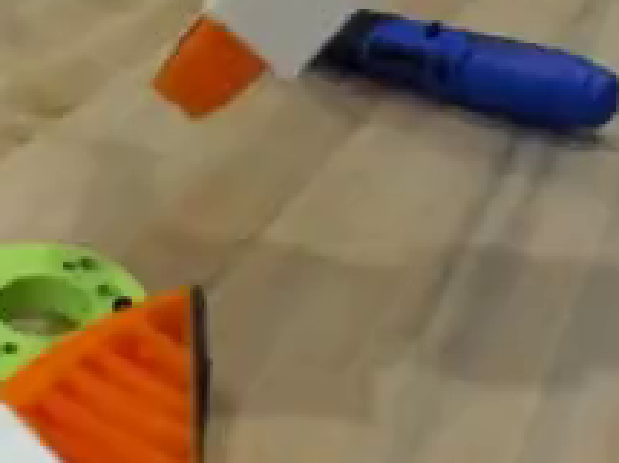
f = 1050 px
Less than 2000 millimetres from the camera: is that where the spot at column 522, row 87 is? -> yes
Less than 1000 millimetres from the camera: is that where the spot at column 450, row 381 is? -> yes
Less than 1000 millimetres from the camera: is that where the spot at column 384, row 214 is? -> yes
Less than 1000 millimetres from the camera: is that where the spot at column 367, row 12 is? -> yes
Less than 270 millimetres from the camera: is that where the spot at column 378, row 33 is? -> no
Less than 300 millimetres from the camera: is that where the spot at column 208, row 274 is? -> no
